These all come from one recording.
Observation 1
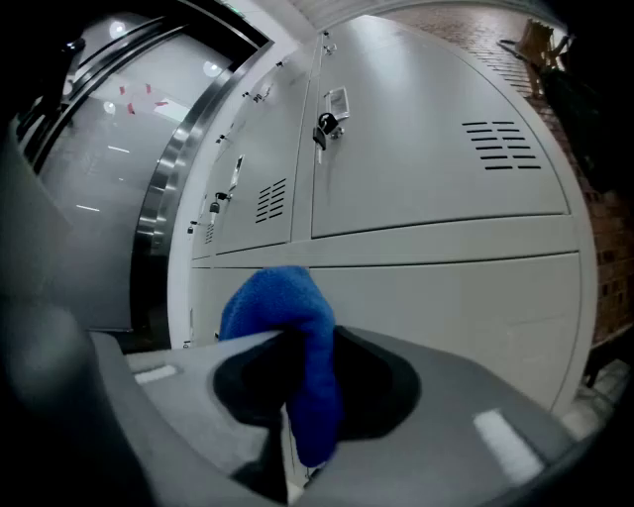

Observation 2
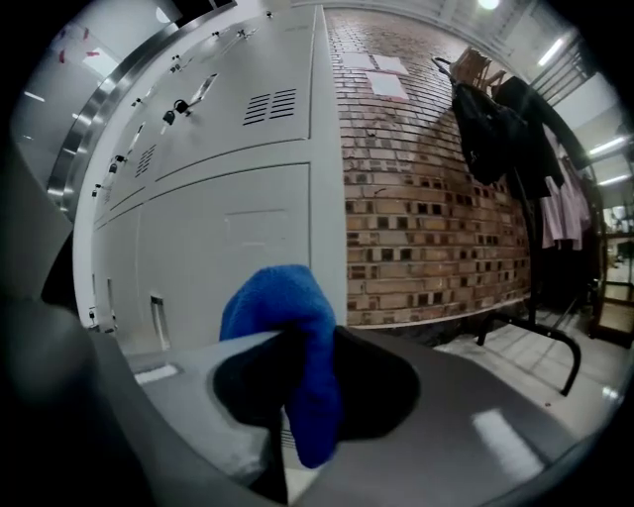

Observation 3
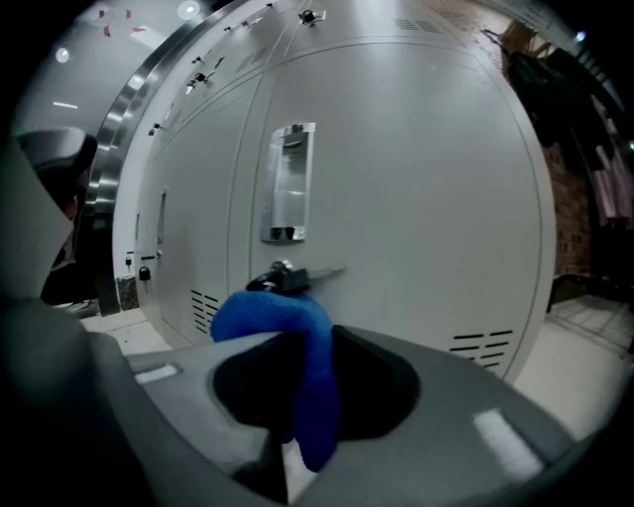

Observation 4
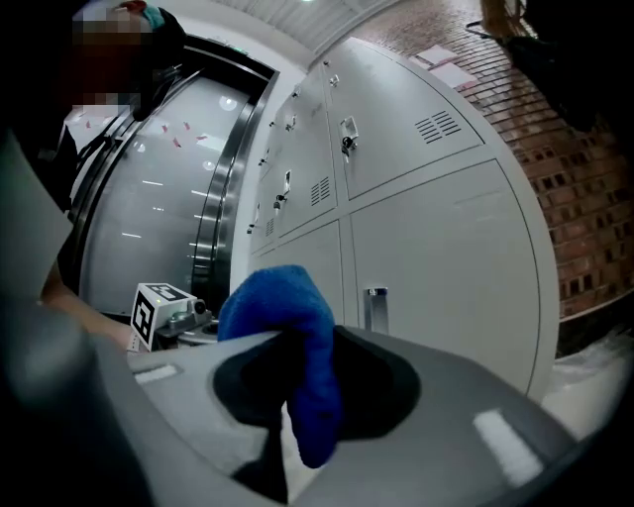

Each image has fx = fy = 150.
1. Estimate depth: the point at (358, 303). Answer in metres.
0.246
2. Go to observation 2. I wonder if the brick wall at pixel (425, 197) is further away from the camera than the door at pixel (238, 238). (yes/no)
Yes.
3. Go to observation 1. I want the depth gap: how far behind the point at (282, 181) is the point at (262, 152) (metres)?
0.064
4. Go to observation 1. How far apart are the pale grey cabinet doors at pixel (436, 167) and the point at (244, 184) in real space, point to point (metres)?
0.333
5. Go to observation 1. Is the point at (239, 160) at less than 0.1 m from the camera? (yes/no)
No.
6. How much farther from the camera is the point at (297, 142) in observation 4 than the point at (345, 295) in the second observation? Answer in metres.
0.415
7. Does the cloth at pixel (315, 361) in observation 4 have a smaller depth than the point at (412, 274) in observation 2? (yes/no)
Yes.
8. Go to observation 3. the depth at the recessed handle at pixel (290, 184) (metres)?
0.115
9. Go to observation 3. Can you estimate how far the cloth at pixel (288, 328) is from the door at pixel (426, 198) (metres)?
0.124
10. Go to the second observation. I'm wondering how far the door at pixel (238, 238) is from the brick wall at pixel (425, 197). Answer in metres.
0.683
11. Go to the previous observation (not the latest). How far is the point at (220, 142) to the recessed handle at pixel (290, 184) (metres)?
0.140
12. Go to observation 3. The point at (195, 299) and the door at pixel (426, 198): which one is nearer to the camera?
door at pixel (426, 198)
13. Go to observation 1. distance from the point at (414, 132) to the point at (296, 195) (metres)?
0.152
